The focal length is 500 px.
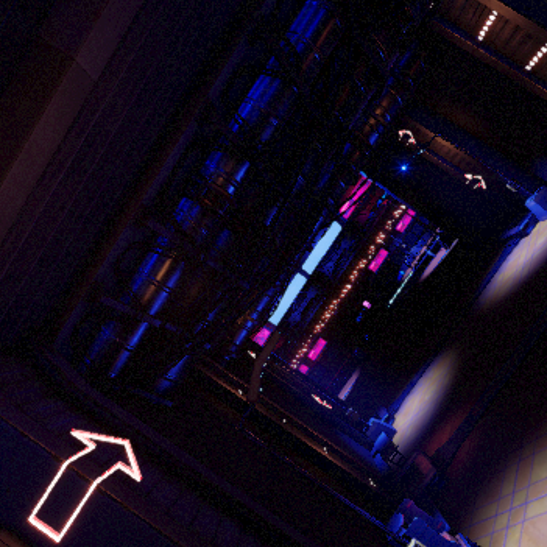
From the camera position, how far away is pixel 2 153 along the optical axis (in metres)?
5.41

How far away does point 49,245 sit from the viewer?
691cm

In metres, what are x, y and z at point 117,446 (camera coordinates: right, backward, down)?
(-2.35, -7.09, 2.62)

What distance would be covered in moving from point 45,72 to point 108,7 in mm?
919

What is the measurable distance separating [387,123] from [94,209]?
46.1 feet

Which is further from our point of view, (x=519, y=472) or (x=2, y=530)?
(x=519, y=472)

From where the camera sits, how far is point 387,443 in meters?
18.1

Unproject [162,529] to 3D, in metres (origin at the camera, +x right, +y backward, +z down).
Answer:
(-1.28, -5.31, 2.95)

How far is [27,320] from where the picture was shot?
7436 millimetres

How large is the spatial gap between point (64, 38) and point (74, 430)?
15.9 feet

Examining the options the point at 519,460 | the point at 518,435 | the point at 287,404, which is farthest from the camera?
the point at 287,404

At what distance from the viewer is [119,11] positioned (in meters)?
5.70

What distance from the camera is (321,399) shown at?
24.7 meters

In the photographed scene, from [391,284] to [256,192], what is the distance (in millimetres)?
45859

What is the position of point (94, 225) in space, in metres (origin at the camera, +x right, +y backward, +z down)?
(-2.78, -7.77, -0.69)

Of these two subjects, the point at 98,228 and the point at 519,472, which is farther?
the point at 519,472

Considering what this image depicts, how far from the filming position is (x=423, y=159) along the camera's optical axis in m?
28.7

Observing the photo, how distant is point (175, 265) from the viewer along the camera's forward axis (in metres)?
9.33

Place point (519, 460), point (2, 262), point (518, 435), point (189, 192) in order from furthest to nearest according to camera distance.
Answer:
point (518, 435), point (519, 460), point (189, 192), point (2, 262)

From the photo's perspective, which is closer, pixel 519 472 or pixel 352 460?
pixel 519 472

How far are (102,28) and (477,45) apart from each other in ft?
46.8

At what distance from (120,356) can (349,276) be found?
47.0 m

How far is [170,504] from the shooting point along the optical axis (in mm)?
6417
